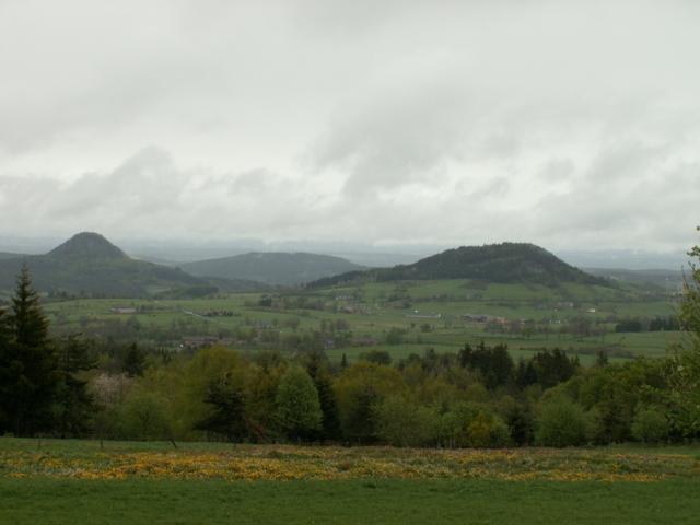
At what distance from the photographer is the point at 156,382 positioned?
72312mm

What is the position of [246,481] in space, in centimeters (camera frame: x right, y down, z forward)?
(-365, 775, 2175)

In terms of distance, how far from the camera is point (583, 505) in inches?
790

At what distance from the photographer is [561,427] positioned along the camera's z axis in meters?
59.0

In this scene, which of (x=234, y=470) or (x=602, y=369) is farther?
(x=602, y=369)

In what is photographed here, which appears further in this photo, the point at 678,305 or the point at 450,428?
the point at 450,428

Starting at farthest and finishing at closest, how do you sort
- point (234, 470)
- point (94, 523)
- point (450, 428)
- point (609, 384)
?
1. point (609, 384)
2. point (450, 428)
3. point (234, 470)
4. point (94, 523)

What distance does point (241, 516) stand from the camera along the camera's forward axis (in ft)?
55.9

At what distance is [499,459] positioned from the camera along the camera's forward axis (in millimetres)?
31125

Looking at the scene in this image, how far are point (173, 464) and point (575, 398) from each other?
66.6 metres

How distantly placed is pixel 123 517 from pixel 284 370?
2106 inches

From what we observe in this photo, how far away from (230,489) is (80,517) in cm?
516

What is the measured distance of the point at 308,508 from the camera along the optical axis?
18.5m

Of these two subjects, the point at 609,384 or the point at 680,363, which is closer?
the point at 680,363

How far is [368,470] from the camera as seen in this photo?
2561 cm

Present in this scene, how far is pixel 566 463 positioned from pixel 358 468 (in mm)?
10856

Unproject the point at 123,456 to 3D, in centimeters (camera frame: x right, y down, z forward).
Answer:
(-1011, 865, 2741)

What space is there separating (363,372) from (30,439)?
47900 millimetres

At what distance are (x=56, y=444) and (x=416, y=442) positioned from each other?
115 ft

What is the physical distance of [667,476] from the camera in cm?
2642

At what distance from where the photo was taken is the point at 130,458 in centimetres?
2659

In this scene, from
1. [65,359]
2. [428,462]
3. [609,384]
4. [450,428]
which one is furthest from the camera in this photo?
[609,384]

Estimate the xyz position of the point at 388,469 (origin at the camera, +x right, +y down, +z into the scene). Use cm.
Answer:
(164, 876, 2600)
